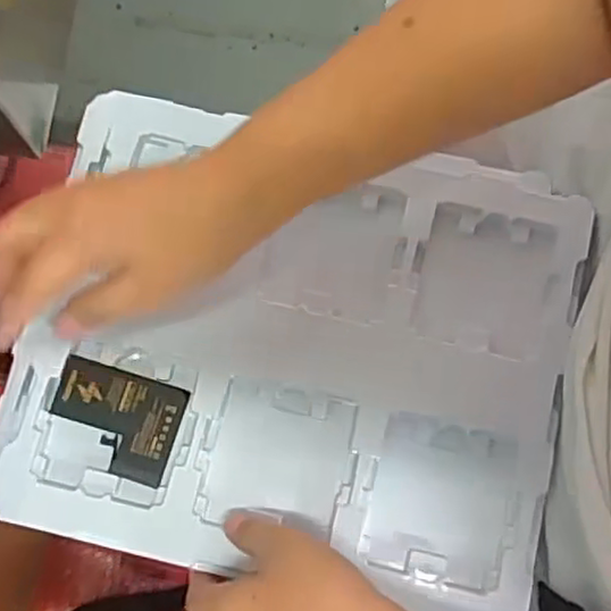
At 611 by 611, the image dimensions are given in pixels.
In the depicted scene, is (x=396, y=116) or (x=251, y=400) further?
(x=251, y=400)

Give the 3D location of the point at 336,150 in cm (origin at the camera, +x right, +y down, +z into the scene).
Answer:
(1.4, -7.0, 33.4)

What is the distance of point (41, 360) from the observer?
0.451 metres

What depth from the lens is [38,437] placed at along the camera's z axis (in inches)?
17.27

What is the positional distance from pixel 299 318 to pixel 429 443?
0.111 meters

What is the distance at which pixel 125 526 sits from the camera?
423mm

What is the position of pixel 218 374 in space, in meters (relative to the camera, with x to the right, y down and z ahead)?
(-0.054, 0.043, 0.455)

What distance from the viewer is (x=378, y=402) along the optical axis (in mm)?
448

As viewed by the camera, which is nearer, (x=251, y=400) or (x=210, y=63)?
(x=251, y=400)

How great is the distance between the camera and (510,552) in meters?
0.421

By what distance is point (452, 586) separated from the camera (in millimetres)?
414

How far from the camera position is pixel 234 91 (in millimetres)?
1158

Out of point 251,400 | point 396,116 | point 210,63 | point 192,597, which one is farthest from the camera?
point 210,63

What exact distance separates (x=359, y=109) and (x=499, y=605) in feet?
0.928

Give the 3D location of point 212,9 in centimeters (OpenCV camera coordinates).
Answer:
(-15.3, -49.0, 124.0)

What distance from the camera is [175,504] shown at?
429mm

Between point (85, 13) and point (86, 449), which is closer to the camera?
point (86, 449)

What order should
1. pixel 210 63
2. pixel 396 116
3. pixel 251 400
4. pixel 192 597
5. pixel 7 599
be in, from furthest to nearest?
pixel 210 63
pixel 7 599
pixel 251 400
pixel 192 597
pixel 396 116

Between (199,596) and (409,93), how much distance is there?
282 mm

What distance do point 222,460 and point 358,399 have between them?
0.297 feet

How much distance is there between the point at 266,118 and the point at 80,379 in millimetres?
210

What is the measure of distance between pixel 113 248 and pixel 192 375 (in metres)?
0.141

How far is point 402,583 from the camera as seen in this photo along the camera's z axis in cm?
41.2
